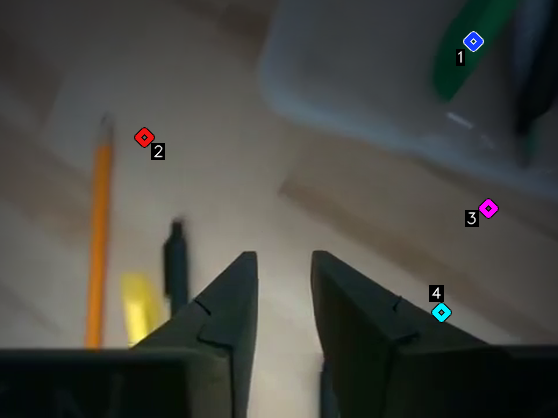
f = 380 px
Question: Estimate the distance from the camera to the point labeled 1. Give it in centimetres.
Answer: 14.0

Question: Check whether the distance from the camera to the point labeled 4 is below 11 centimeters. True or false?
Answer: False

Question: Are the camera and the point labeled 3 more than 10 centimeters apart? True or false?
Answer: True

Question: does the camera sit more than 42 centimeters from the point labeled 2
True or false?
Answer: False

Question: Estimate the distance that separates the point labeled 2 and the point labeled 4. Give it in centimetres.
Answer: 16.4

